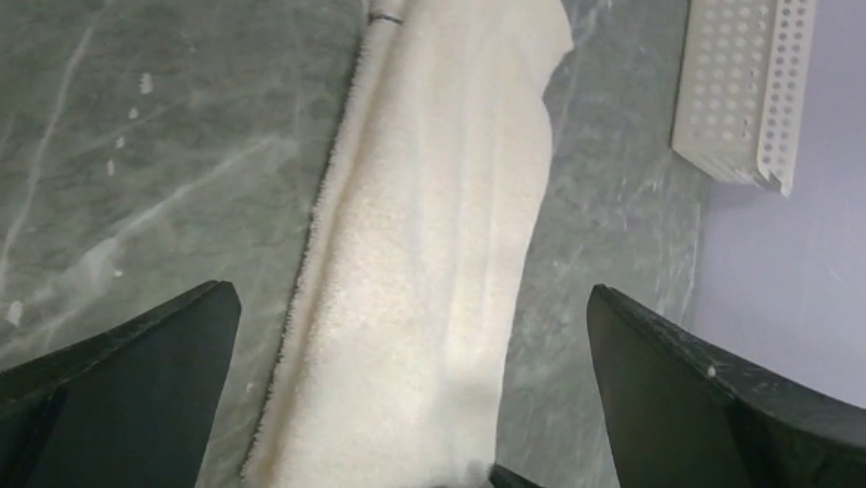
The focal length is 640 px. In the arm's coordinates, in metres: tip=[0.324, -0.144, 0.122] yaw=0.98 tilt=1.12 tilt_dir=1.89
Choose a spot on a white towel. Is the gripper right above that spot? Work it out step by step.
White towel: at (379, 425)
Where the gripper would land: (153, 246)
Error right in the image ~ 0.091 m
Error up in the image ~ -0.088 m
Image right, in the arm's axes = (cos(yaw), sin(yaw)) = (cos(0.98), sin(0.98)) = (0.557, 0.830)
Image up, in the arm's axes = (-sin(yaw), cos(yaw)) = (-0.830, 0.557)
Move = error right * image right + error up * image up = 0.091 * (0.557, 0.830) + (-0.088) * (-0.830, 0.557) = (0.124, 0.027) m
New position = tip + move = (0.324, -0.144) + (0.124, 0.027) = (0.448, -0.117) m
Length of the move = sqrt(0.124**2 + 0.027**2) = 0.127 m
Lined up (within 0.02 m)? 0.127 >= 0.02, so no
